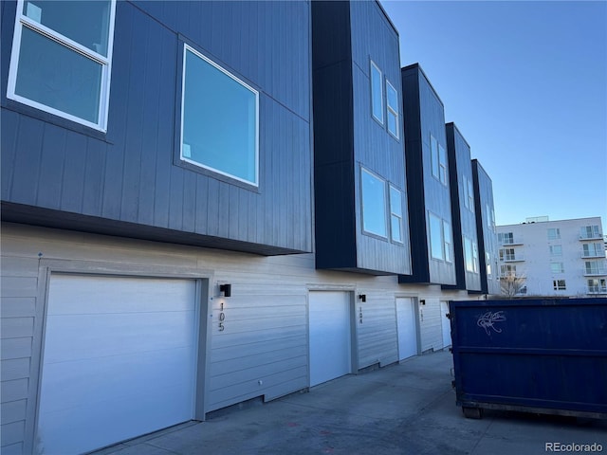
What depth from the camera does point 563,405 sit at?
211 inches

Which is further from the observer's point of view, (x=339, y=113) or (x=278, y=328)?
(x=339, y=113)

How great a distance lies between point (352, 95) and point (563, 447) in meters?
7.33

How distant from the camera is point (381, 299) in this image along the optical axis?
11336 mm

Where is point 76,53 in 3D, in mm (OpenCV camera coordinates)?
(-2038, -1561, 3551)

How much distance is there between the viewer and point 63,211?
11.0 feet

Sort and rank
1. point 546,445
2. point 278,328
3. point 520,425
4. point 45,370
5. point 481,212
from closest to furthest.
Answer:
1. point 45,370
2. point 546,445
3. point 520,425
4. point 278,328
5. point 481,212

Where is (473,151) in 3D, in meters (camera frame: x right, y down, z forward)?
(9.99, -4.48, 23.23)

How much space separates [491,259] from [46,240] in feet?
82.1

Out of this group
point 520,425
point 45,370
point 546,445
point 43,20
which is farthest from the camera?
point 520,425

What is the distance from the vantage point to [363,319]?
1016 cm

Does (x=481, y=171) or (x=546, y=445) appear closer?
(x=546, y=445)

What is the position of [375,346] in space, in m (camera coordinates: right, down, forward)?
(1.92, 3.19, 10.62)

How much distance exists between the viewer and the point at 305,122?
24.0 ft

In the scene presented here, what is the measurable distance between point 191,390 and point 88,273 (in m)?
2.29

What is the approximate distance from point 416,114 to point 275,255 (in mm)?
9225

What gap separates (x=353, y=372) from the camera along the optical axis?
31.8 ft

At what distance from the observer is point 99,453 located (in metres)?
4.36

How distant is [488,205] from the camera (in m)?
25.4

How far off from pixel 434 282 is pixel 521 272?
48047mm

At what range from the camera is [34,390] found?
3770mm

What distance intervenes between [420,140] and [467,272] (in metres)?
7.44

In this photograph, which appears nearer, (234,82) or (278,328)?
(234,82)
